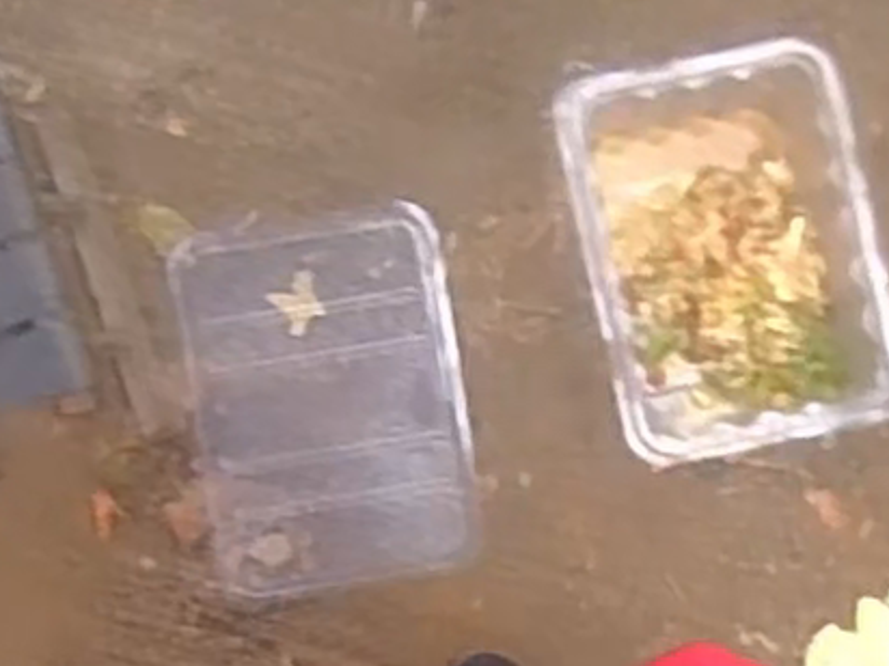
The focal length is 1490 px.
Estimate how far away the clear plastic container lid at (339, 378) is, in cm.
131.1
